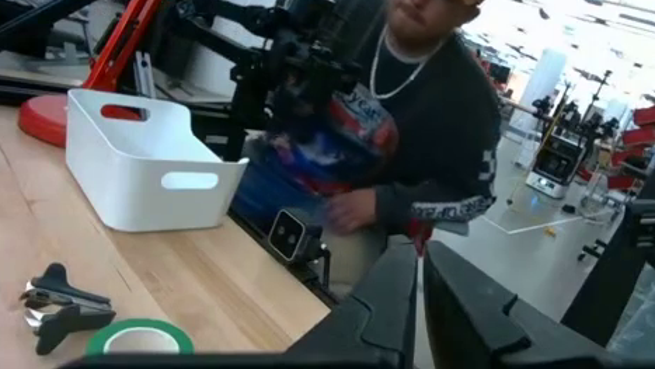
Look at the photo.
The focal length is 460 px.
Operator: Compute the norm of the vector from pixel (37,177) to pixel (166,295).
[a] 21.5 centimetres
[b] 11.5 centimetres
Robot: a
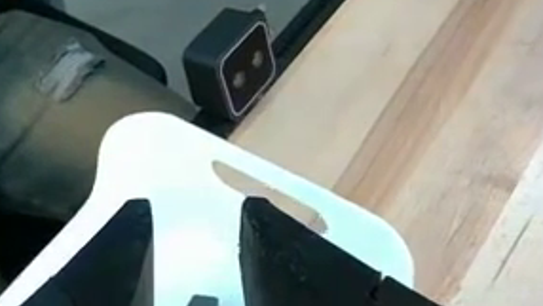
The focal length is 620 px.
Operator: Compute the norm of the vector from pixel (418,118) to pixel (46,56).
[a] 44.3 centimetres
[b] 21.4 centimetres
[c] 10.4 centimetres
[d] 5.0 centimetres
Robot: a
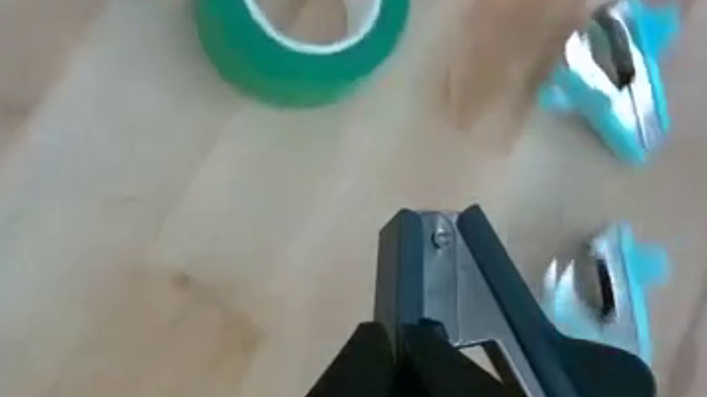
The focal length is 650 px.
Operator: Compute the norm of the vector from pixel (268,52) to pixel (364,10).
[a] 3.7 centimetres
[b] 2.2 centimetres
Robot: a
